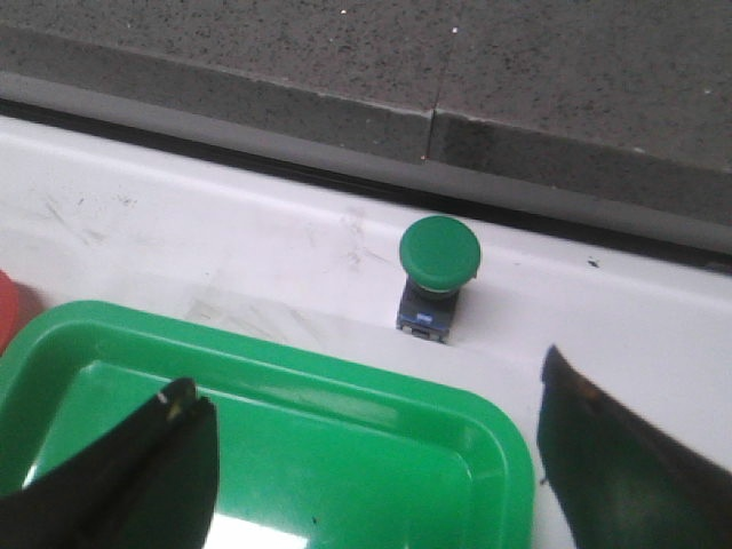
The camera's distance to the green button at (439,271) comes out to 25.5 cm.
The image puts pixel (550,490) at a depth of 28.0 cm.
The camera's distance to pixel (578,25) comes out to 30.2 cm.
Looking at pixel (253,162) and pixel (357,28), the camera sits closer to pixel (357,28).
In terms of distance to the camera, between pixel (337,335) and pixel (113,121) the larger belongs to pixel (113,121).
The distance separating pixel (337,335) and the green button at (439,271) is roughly 8.6 cm.
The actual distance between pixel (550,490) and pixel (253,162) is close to 25.8 cm.
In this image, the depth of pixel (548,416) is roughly 11.0 cm.
